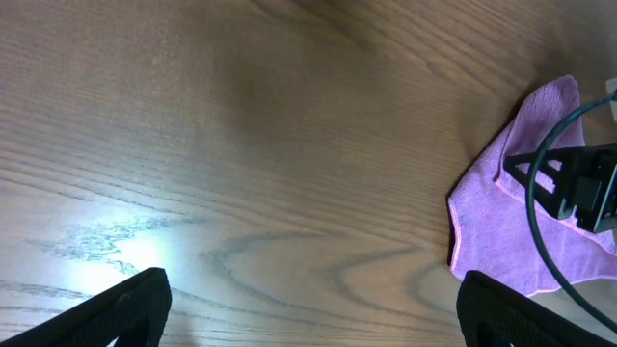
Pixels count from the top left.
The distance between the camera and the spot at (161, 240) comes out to 0.26 m.
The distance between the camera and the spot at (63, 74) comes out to 0.22 m.
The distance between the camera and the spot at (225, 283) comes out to 0.28 m.
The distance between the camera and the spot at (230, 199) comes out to 0.27 m.
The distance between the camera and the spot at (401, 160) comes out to 0.32 m.
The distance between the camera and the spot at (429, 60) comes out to 0.32 m.
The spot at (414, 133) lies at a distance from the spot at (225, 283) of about 0.23 m.
